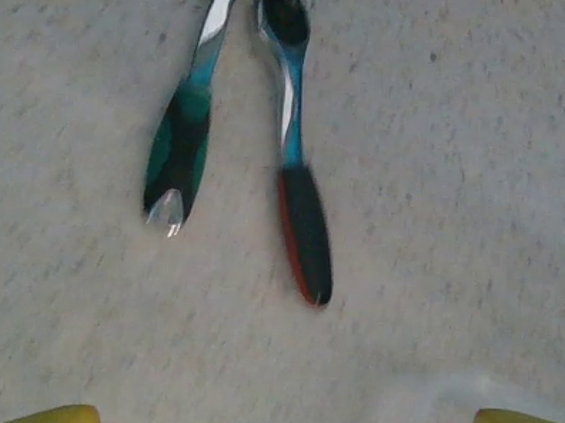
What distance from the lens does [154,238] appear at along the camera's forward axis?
246 mm

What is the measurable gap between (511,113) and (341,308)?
0.149 meters

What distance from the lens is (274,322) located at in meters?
0.261

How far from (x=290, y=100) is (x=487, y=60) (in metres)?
0.124

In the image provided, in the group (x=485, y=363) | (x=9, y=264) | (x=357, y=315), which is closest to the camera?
(x=9, y=264)

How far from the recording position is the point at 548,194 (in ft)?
1.045

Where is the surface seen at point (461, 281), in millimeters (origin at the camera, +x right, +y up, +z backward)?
(96, -37, -296)

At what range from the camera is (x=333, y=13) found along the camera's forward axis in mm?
283

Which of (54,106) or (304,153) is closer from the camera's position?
(54,106)

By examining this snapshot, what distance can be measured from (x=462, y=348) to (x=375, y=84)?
5.75 inches

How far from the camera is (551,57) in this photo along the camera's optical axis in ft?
1.071

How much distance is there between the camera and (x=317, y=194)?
257 mm

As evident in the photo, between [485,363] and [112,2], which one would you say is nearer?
[112,2]

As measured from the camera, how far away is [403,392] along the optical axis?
0.280 metres

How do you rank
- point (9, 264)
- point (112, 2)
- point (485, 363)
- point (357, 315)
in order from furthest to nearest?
point (485, 363), point (357, 315), point (112, 2), point (9, 264)

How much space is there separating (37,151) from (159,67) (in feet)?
0.212

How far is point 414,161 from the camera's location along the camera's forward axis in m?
0.291

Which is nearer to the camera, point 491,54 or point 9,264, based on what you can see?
point 9,264

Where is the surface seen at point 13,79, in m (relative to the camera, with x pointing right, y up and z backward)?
(-0.113, 0.055, -0.232)

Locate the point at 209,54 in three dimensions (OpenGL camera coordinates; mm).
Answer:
(-33, 71, -255)

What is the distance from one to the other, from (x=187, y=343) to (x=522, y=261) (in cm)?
19.0

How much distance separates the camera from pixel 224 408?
0.821ft

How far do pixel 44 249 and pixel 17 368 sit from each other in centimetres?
5.0
